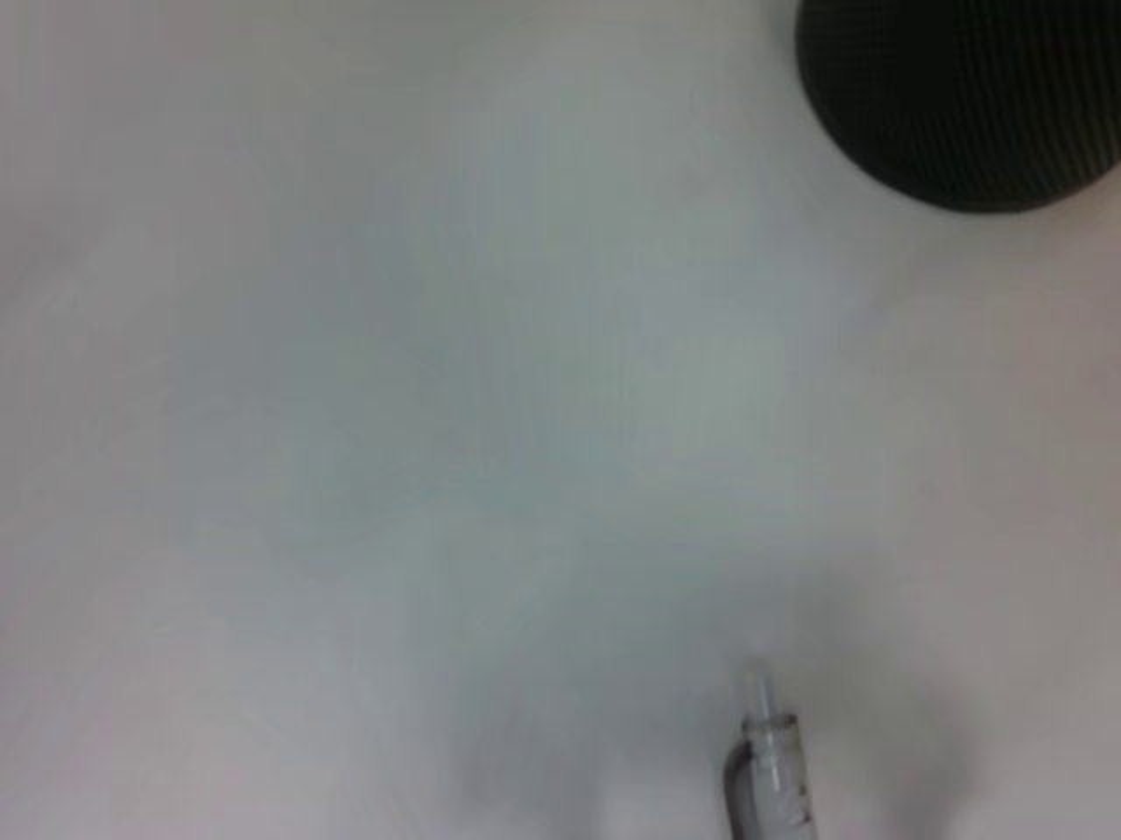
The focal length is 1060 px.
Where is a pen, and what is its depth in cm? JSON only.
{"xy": [769, 777], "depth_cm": 20.6}
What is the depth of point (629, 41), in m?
0.24
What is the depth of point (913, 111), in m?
0.20
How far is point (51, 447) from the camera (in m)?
0.23
